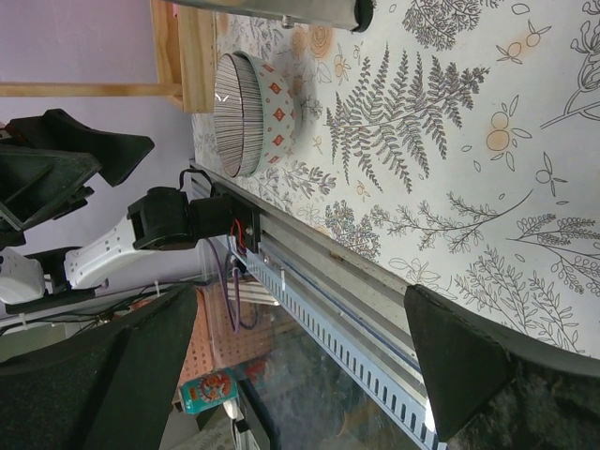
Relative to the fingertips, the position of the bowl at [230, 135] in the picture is higher.
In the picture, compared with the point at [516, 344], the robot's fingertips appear higher.
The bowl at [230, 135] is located 29 centimeters from the end effector's fingertips.
